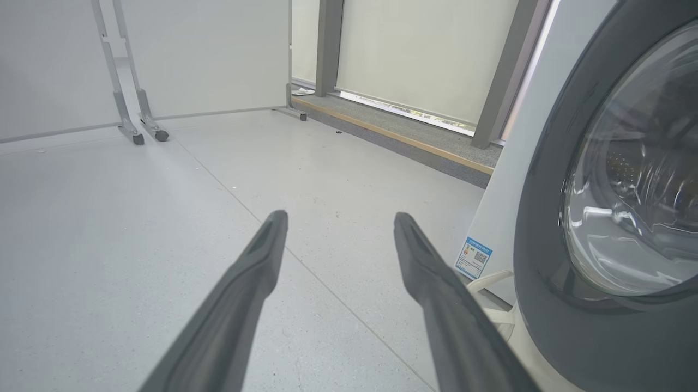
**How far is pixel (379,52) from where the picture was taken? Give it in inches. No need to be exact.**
Roughly 68 inches from the viewpoint.

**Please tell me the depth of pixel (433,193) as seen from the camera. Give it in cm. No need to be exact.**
114 centimetres.

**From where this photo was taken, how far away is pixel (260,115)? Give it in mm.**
Approximately 1935 millimetres.

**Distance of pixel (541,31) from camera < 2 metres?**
yes

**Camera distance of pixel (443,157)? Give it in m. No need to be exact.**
It's 1.32 metres away.

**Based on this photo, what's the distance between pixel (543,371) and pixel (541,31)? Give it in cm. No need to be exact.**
roughly 132 centimetres

